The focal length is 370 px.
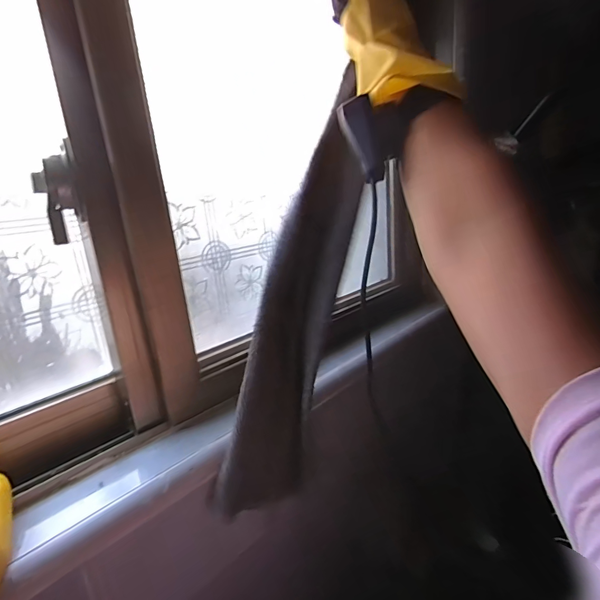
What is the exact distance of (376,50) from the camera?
0.347 metres

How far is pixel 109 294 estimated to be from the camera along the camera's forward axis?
0.316m

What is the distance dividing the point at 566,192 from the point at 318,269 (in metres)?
1.129

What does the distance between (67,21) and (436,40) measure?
22.14 inches

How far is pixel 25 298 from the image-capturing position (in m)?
0.309

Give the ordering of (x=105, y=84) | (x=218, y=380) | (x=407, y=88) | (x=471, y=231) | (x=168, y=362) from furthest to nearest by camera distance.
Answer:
1. (x=218, y=380)
2. (x=168, y=362)
3. (x=407, y=88)
4. (x=105, y=84)
5. (x=471, y=231)

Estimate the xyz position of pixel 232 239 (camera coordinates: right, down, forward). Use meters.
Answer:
(-0.075, -0.067, 0.407)

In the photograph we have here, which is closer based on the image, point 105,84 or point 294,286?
point 105,84

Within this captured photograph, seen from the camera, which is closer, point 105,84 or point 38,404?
point 105,84

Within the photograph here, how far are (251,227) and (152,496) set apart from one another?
11.13 inches

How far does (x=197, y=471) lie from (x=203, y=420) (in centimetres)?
6.3

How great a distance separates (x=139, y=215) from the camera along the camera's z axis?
0.313 metres

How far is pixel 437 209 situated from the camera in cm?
27.9

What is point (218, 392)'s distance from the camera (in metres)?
0.389

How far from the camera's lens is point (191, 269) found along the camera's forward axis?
37.7 cm

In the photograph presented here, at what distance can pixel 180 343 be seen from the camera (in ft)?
1.169

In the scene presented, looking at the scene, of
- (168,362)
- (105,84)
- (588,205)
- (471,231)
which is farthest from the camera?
(588,205)

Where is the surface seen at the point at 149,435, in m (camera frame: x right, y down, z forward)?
(-0.144, 0.130, 0.354)

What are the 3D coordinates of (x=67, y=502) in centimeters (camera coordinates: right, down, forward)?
(-18.1, 15.7, 28.7)

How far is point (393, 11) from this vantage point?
1.215 feet

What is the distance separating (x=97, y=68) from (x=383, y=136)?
0.233m

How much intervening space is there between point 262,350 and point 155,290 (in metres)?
0.113
